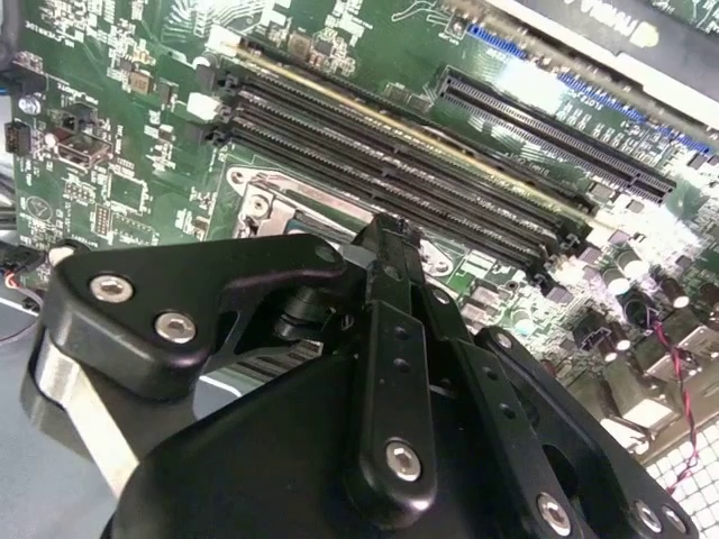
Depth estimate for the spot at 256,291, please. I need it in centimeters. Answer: Approximately 9.2 cm.
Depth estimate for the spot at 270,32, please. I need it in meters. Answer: Maybe 0.152 m.
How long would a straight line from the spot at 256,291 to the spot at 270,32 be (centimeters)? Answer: Somewhere around 10.5 cm.
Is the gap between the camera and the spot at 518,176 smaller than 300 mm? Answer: yes
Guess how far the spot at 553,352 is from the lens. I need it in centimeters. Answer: I'd estimate 21.2 cm.
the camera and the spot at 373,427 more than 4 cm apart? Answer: yes
